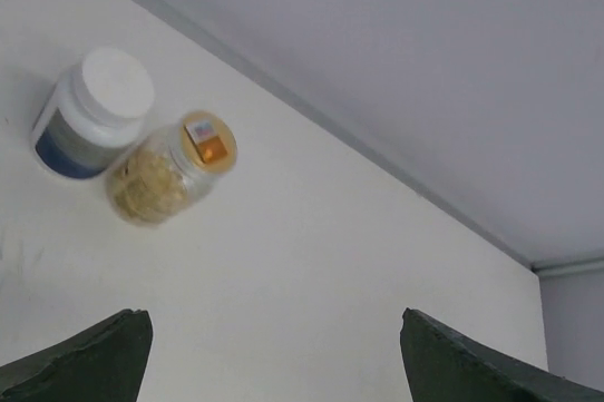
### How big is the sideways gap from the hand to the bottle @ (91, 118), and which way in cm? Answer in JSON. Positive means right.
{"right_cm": -9.9}

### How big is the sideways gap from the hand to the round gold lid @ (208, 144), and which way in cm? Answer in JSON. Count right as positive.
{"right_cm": -3.7}

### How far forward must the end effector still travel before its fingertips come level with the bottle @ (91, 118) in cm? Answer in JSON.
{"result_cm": 12.6}

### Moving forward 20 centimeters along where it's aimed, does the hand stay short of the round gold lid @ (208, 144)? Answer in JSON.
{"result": false}

